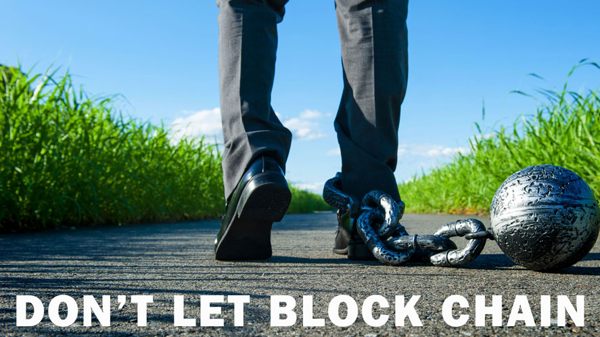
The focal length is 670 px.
- What's the 3D distance the black dress shoe at (253,213) to the metal ball at (545,217)?
A: 0.50 meters
B: 3.56 meters
C: 0.96 meters
D: 1.85 meters
- A
- What's the 3D distance the point at (376,36) to the point at (364,109)?
A: 0.14 meters
B: 0.24 meters
- A
- Work out how far the point at (247,168) is from the camera's viewpoint.
A: 2.39 meters
B: 4.73 meters
C: 1.21 meters
- C
